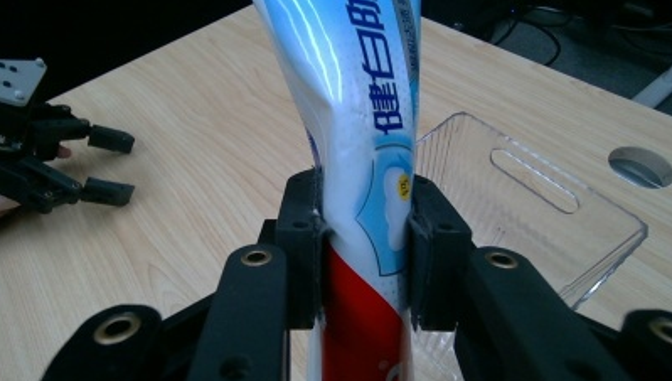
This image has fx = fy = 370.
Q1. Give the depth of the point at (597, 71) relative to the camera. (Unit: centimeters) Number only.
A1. 142.4

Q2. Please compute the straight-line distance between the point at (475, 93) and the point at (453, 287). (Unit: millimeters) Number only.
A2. 373

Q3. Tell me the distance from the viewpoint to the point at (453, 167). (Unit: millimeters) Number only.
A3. 248

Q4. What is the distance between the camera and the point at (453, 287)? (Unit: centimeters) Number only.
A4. 8.1

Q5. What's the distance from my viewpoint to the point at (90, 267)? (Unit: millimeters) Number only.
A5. 304

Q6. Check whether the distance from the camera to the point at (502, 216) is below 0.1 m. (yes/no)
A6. no

